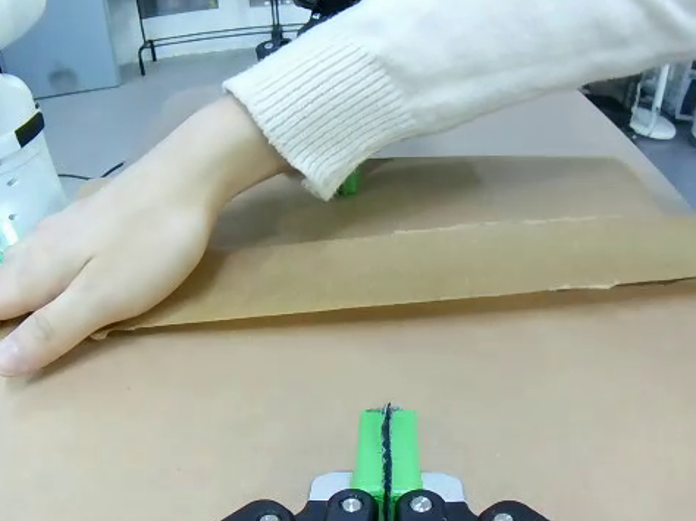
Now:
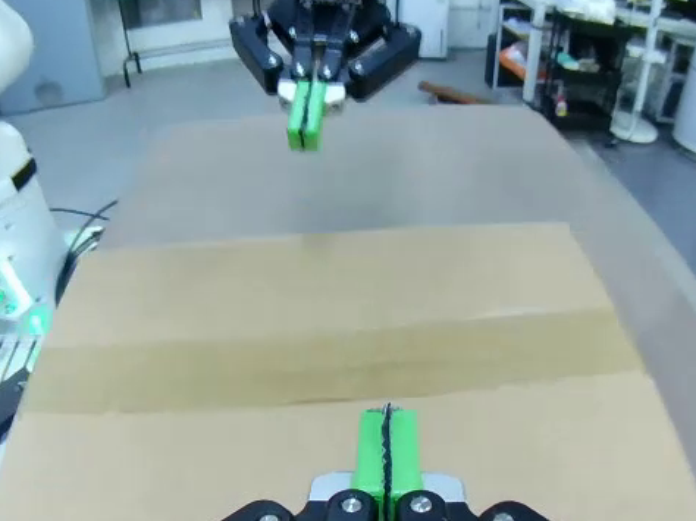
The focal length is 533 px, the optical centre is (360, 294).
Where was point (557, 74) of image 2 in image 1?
hidden
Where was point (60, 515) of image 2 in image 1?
[24, 462]
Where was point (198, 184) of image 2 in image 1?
hidden
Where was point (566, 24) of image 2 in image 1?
hidden
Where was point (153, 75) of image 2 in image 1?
[168, 63]
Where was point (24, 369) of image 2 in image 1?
hidden
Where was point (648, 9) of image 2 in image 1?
hidden
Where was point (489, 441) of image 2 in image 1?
[562, 378]
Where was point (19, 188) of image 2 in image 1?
[24, 143]
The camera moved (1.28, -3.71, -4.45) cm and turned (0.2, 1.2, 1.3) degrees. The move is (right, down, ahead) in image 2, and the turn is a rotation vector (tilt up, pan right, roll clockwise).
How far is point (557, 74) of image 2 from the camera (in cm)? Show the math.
Match in image 1: hidden, so can't triangulate
Depth by eye ≈ 239.0 cm
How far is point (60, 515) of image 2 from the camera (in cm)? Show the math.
Match in image 1: (24, 462)
Lens distortion: too large to triangulate
Depth by eye ≈ 20.2 cm
